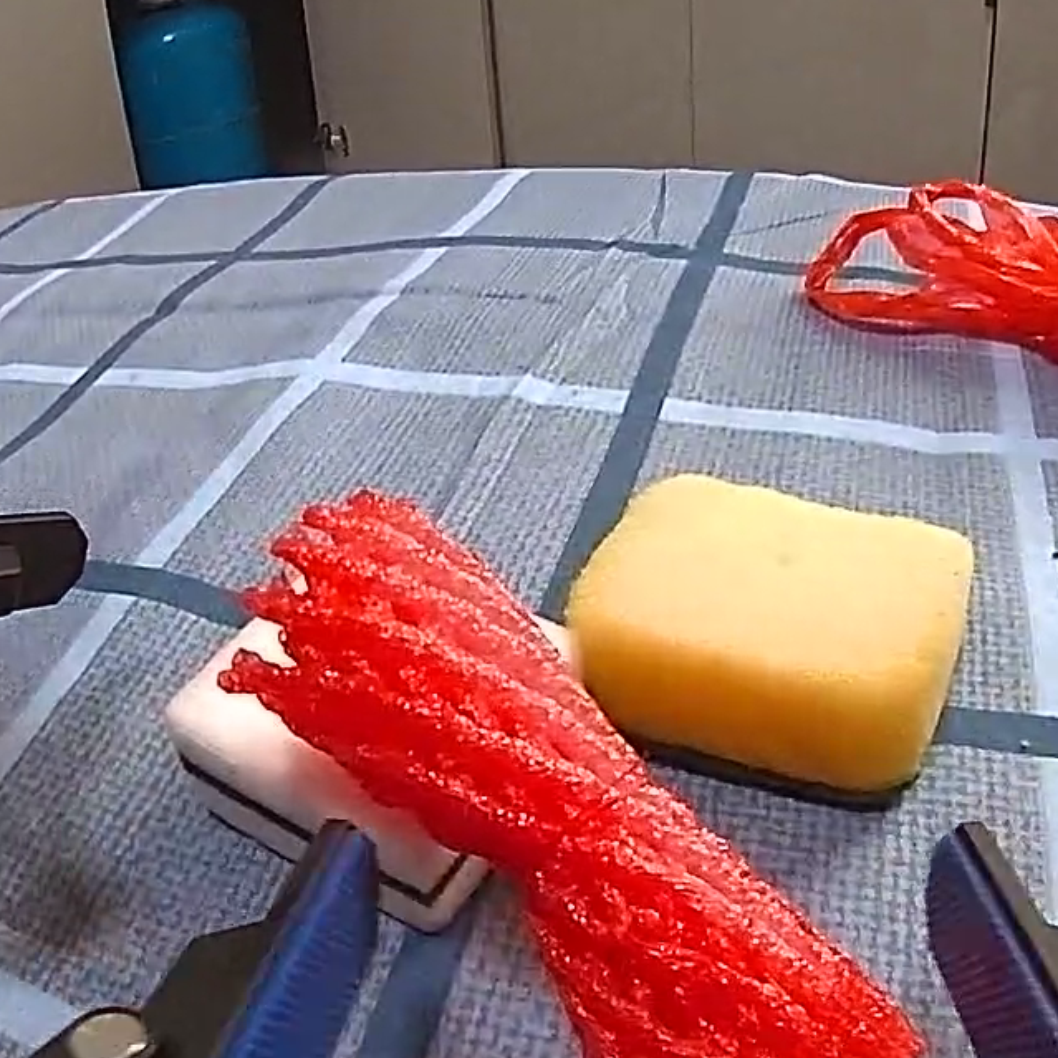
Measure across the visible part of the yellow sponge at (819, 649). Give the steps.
Actual size ≈ 6.8 cm
Endpoints: (568, 594), (955, 679)
Size in pixels = √((955 − 568)² + (679 − 594)²) = 396 px
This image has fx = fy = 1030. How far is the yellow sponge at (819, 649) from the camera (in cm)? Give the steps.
Distance from the camera = focal length × actual size / size in pixels = 1030 × 6.8 / 396 = 17.7 cm
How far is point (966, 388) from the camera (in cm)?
28.8
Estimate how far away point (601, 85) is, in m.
1.38
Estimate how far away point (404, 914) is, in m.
0.16
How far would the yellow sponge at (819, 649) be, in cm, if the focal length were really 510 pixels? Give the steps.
Distance from the camera = focal length × actual size / size in pixels = 510 × 6.8 / 396 = 8.8 cm
